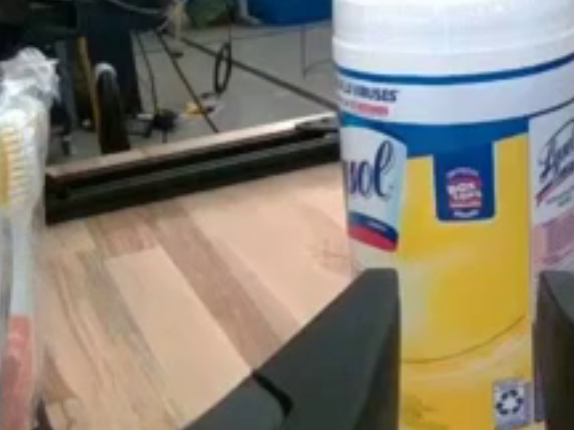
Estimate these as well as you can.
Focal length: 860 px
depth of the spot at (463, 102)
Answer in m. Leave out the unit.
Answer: 0.329
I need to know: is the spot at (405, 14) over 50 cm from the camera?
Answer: No
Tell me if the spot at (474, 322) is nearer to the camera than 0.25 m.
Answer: No
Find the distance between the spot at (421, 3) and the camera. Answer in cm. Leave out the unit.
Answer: 32.4
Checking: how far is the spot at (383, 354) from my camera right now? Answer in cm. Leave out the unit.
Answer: 8.3
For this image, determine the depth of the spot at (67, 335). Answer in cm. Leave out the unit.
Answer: 55.9
